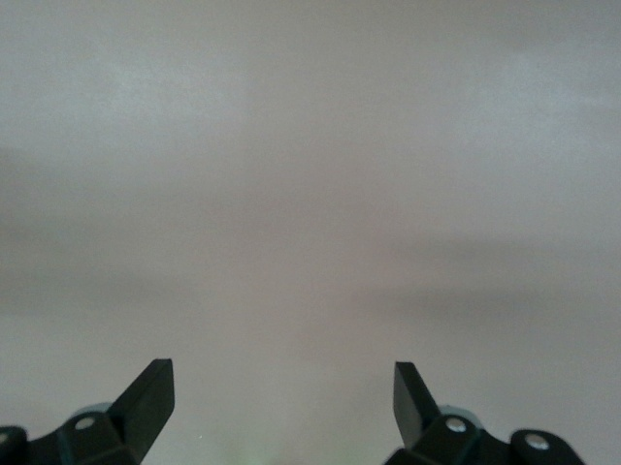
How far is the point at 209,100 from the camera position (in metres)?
0.505

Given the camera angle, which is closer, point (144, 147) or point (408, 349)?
point (144, 147)

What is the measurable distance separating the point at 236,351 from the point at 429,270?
320 mm

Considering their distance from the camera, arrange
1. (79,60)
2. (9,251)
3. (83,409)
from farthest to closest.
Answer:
(83,409) → (9,251) → (79,60)

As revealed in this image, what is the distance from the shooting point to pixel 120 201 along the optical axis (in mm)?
535

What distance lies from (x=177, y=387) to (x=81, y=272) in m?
0.232

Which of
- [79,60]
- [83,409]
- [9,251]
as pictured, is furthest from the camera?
[83,409]

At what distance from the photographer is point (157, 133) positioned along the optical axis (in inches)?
20.25

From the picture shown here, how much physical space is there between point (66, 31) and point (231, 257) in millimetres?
368

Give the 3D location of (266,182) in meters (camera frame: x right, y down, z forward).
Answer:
(-0.065, -0.072, 0.528)

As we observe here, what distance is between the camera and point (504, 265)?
21.76 inches

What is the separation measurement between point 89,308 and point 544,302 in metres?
0.693

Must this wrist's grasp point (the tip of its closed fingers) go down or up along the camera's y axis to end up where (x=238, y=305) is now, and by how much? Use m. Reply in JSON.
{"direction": "down", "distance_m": 0.049}

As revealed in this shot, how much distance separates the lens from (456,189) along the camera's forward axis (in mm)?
529

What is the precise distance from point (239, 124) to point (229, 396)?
423 millimetres

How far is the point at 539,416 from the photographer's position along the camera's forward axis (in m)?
0.606

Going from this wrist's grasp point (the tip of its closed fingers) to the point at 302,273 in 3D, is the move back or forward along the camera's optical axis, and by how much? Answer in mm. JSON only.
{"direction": "forward", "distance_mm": 393}

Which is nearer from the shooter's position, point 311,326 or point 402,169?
point 402,169

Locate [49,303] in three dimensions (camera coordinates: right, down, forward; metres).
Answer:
(-0.404, 0.107, 0.568)

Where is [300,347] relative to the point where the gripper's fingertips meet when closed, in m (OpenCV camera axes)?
(-0.009, 0.116, 0.418)

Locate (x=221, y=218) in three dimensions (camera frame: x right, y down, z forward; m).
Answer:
(-0.131, -0.022, 0.540)

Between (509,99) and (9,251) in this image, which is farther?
(9,251)

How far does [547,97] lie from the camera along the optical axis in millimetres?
502

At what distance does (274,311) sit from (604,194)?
50.7cm

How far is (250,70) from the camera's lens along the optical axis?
49.7cm

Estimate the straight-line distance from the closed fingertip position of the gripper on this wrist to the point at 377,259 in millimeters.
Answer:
402

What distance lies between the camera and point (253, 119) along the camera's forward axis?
0.510 meters
